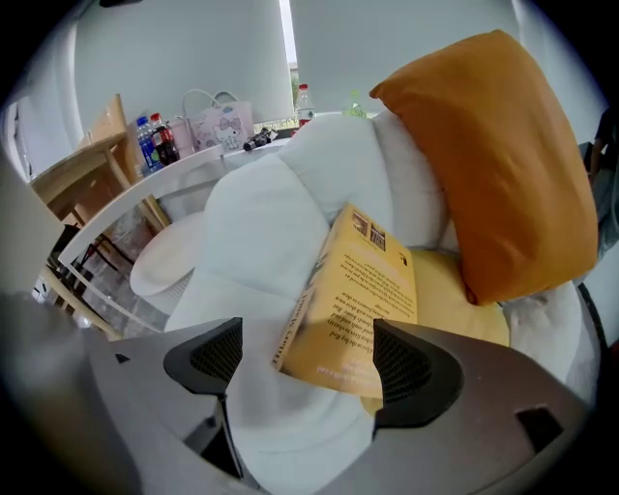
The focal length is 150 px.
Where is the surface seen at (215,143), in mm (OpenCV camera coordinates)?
(-453, -502, 552)

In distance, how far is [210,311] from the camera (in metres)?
0.132

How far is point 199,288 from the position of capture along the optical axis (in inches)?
5.91

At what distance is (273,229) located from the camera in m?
0.172

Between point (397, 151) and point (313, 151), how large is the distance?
183 mm

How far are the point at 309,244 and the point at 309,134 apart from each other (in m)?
0.222

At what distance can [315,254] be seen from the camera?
0.599 ft

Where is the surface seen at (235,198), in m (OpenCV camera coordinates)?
(-0.100, -0.066, 0.184)

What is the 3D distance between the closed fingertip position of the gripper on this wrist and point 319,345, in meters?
0.030

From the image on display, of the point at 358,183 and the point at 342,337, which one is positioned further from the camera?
the point at 358,183

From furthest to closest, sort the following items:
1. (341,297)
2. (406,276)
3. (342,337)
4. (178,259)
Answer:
1. (178,259)
2. (406,276)
3. (341,297)
4. (342,337)

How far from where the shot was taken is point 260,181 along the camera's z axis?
0.200 metres

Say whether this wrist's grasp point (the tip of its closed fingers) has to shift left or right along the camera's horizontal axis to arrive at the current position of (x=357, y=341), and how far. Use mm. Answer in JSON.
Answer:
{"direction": "right", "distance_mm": 51}

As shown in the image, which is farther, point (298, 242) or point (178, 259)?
point (178, 259)

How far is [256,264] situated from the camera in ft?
0.501

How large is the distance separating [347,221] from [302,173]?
0.376ft

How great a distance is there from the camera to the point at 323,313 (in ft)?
0.387

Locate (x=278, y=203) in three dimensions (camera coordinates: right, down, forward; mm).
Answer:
(-41, -58, 191)

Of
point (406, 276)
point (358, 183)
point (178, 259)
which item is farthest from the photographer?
point (178, 259)

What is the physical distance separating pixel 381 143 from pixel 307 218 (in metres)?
0.253

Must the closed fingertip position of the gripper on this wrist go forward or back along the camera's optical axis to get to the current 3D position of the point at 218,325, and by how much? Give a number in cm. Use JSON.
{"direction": "back", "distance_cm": 4.1}

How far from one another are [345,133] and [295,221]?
0.725 ft

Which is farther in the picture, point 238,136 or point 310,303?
point 238,136

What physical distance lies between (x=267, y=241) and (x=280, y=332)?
0.322 ft

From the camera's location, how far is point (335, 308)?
0.409 feet

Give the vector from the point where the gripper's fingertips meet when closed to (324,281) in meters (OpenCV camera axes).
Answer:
(0.023, -0.019, 0.030)

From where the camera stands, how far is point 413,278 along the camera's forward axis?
21.1 centimetres
